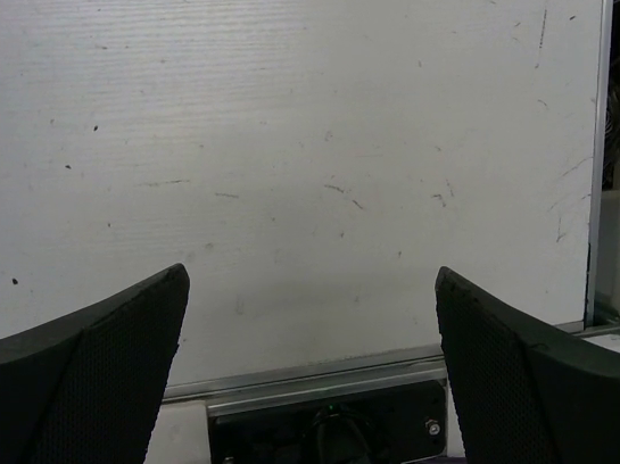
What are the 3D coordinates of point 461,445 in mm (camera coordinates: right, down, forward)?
(139, 195, 401)

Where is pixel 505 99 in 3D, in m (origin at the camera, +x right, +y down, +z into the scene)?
(0.156, -0.106, 0.346)

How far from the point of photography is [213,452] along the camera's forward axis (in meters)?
0.358

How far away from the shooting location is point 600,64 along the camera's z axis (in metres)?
0.354

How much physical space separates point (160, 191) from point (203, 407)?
168 millimetres

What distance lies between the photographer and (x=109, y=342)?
0.336 feet

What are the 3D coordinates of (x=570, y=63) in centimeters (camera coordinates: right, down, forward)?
(21.3, -13.8, 35.0)

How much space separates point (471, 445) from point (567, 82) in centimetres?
34.8

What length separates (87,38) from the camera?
0.954ft

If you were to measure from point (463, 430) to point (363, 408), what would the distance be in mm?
276

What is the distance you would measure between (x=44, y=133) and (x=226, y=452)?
274mm

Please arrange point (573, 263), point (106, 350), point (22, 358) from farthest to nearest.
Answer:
1. point (573, 263)
2. point (106, 350)
3. point (22, 358)

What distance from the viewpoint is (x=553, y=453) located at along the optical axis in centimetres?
6.4

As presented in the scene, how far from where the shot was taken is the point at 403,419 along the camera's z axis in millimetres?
384

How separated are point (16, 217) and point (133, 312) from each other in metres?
0.246

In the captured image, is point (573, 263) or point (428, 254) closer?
point (428, 254)

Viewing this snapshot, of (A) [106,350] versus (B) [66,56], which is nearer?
(A) [106,350]

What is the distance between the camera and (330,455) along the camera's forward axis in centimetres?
31.7

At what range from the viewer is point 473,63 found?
1.103ft

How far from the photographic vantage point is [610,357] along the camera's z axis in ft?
0.237

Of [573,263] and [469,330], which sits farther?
[573,263]

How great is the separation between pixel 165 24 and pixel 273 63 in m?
0.075

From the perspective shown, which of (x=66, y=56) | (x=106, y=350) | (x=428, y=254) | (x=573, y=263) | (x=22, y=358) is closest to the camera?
(x=22, y=358)
